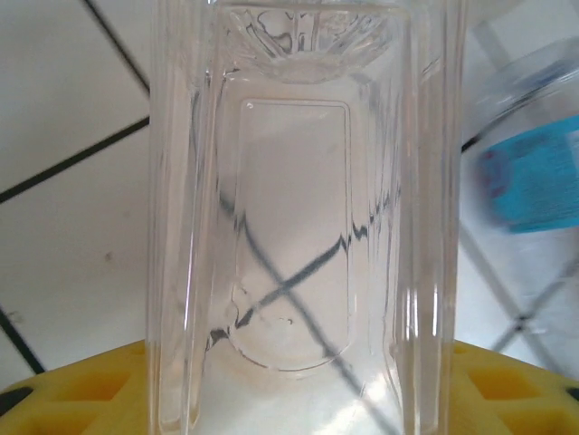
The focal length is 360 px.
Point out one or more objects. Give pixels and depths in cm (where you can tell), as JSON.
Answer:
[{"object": "clear bottle", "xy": [289, 227]}, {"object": "blue-labelled bottle", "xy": [534, 173], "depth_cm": 16.7}]

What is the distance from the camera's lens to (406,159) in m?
0.197

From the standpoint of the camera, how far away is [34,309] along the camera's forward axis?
142 millimetres

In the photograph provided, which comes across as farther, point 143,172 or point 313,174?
point 313,174

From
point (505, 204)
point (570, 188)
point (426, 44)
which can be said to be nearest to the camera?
point (570, 188)

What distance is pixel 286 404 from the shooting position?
16.3 centimetres

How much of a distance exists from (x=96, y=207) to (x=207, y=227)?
4.8cm

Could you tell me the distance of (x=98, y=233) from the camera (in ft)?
0.500

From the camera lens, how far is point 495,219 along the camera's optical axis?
0.683 ft

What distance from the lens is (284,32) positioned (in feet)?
0.632

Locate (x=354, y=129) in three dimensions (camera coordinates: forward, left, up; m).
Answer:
(0.191, -0.035, 0.048)

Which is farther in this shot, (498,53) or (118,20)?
(498,53)

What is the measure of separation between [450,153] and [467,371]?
0.540ft

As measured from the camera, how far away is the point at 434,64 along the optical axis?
0.696ft

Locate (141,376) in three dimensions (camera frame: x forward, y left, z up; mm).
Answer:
(67, 28, -30)

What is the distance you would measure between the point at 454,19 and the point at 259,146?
151 mm

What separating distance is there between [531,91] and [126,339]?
27.6 cm

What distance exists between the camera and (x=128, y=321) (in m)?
0.151
